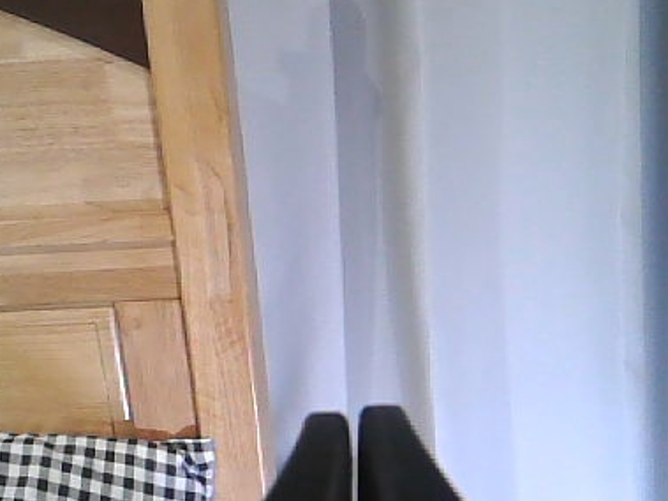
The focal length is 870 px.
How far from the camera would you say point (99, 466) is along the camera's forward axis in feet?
2.771

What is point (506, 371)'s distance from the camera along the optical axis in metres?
0.933

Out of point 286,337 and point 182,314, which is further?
point 286,337

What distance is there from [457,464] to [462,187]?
0.291m

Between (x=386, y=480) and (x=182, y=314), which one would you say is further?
(x=182, y=314)

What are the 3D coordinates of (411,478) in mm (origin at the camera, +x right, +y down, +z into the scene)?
(9, 25, 96)

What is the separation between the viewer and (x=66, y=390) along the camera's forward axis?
868 millimetres

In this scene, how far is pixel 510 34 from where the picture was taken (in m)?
0.854

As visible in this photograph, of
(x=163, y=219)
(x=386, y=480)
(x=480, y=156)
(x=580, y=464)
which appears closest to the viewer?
(x=386, y=480)

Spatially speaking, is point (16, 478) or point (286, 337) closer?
point (16, 478)

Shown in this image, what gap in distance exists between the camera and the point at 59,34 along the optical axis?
769 millimetres

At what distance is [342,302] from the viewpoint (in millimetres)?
960

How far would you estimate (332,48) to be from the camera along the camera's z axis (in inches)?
35.42

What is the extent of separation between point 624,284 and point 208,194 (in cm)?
43.4

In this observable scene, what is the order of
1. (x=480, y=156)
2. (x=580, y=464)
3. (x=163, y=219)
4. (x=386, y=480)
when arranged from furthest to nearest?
1. (x=580, y=464)
2. (x=480, y=156)
3. (x=163, y=219)
4. (x=386, y=480)

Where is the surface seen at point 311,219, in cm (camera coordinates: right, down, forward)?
(-2.4, -3.3, 94.0)

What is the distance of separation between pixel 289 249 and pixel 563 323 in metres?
0.300

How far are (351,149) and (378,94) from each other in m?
0.070

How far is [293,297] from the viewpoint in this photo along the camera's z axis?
37.66 inches

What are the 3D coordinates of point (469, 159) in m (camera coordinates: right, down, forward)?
(0.135, -0.090, 0.869)

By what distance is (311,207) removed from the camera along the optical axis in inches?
36.89

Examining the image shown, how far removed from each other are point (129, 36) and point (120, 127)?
0.080m

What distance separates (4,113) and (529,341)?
0.564m
